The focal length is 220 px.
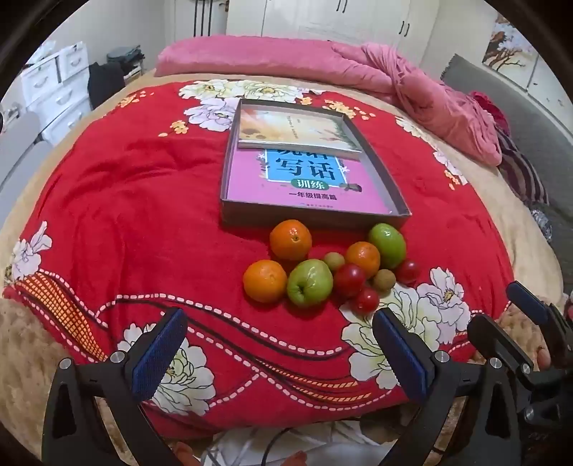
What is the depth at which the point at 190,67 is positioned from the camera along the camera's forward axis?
54.2cm

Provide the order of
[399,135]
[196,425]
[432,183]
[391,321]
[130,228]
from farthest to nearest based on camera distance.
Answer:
[399,135] → [432,183] → [130,228] → [196,425] → [391,321]

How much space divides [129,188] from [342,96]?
56.5 cm

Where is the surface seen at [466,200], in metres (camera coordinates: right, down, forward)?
(0.395, -0.096, 0.344)

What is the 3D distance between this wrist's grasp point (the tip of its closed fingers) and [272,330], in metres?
0.07

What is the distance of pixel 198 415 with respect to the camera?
146mm

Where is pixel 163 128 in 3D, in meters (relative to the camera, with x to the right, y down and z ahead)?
(-0.208, -0.205, 0.306)

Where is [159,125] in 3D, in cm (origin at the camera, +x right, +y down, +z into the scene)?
(-22.2, -21.6, 31.0)

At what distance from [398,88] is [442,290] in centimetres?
78.7

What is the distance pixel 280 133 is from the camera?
33.1 centimetres

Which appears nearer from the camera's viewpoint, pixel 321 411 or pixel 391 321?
pixel 391 321

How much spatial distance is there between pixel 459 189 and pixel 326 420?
1.637 ft

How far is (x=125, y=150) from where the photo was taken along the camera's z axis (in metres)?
0.27

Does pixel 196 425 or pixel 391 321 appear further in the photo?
pixel 196 425

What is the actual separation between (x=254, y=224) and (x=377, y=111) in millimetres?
523

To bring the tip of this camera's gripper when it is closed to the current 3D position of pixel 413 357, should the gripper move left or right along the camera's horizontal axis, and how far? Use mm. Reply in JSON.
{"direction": "right", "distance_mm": 52}

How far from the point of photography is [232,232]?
0.22 m

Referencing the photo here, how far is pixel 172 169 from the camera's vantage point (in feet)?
0.92

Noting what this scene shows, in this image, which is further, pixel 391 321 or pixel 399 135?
pixel 399 135

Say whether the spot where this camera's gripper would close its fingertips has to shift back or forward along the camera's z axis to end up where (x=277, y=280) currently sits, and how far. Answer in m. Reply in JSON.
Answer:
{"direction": "forward", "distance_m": 0.058}

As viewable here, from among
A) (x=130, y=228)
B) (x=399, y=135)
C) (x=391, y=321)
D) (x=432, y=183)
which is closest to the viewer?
(x=391, y=321)

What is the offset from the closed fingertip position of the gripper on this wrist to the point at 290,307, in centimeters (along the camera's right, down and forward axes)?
(0.8, 2.2, 6.6)

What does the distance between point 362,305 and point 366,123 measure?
43.4 centimetres

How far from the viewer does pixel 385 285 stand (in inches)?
8.36

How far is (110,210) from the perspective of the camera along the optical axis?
0.674 ft

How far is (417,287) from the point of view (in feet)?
0.74

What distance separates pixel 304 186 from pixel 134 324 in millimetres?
250
